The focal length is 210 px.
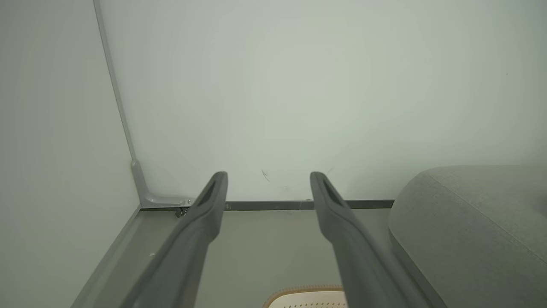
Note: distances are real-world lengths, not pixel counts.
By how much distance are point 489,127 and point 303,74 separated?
0.832 m

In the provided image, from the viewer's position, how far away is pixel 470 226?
436mm

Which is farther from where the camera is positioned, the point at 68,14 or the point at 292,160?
the point at 292,160

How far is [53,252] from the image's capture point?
1.430 feet

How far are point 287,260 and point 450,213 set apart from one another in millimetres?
490

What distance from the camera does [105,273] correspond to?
627 mm

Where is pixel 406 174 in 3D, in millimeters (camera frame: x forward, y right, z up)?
(914, 591, -114)

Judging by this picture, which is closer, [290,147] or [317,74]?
[317,74]

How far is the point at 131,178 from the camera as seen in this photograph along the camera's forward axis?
2.510 feet

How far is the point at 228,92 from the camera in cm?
72.6

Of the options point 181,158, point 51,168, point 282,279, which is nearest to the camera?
point 51,168

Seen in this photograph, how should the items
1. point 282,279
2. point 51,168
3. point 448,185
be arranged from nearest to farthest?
1. point 51,168
2. point 448,185
3. point 282,279

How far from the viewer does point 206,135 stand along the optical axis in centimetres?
78.4

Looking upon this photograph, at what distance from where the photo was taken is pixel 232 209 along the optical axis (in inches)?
36.39

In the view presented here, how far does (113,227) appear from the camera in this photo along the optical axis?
0.651m

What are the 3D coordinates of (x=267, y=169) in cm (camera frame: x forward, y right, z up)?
(86.2, -2.2, -8.5)

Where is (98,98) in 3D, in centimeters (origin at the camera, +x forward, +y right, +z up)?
(60.3, -51.7, 15.0)

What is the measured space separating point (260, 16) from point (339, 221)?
714 mm

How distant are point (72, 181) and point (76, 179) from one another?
0.013m

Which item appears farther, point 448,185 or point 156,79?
point 156,79

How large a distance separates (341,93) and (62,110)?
804 millimetres

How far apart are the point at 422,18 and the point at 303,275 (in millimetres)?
915

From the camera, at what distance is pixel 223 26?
642mm
